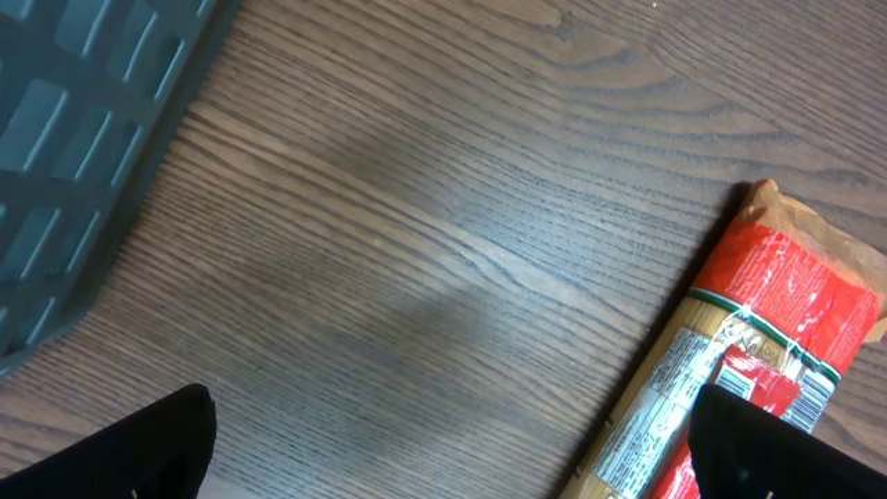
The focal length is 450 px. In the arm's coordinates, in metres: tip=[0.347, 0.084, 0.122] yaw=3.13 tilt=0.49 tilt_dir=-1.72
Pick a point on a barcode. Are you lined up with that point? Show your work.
Barcode: at (818, 388)
Going straight down, the gripper lands at: (423, 325)
Offset right in the picture ≈ 0.183 m
Offset up in the picture ≈ -0.026 m
Picture right, in the arm's axes = (cos(yaw), sin(yaw)) = (cos(3.13), sin(3.13)) = (-1.000, 0.012)
Picture up, in the arm's axes = (-sin(yaw), cos(yaw)) = (-0.012, -1.000)
Move = offset right * picture right + offset up * picture up = 0.183 * (-1.000, 0.012) + (-0.026) * (-0.012, -1.000) = (-0.183, 0.028) m
Target = tip + move = (0.347, 0.084) + (-0.183, 0.028) = (0.164, 0.112) m
Distance to move = sqrt((-0.183)^2 + 0.028^2) = 0.185 m
Lined up (within 0.02 m)? 0.185 >= 0.02, so no
